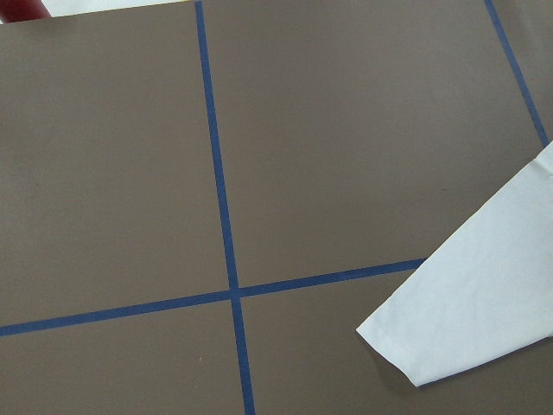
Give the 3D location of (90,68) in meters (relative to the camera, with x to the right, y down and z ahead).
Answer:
(-0.239, -0.180, 0.513)

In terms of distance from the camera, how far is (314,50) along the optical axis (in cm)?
52.7

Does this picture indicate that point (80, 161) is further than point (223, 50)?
No

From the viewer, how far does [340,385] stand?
40.6cm

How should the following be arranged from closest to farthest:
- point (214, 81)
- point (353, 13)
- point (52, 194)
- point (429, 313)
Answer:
point (429, 313), point (52, 194), point (214, 81), point (353, 13)

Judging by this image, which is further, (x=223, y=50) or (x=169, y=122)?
(x=223, y=50)

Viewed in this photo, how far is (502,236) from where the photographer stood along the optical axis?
45.5 cm

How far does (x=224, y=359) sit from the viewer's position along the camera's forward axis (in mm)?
411

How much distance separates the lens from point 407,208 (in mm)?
464

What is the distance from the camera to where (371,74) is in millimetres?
518

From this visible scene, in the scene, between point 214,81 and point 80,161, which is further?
point 214,81

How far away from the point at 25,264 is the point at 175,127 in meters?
0.226

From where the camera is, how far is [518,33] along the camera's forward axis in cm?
54.2

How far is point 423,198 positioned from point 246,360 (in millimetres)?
268

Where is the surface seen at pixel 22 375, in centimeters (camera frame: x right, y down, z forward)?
(-25.6, 16.7, 40.3)

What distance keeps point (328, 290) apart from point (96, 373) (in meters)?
0.252

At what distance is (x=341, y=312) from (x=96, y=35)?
46.8cm

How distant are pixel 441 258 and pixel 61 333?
16.31 inches

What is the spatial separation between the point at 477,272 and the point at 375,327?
0.428ft

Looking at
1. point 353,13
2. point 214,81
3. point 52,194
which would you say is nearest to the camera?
point 52,194

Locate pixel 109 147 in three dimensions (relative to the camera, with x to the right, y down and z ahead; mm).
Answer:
(-200, -75, 481)

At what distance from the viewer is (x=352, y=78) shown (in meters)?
0.515

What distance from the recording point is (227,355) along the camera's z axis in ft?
1.352
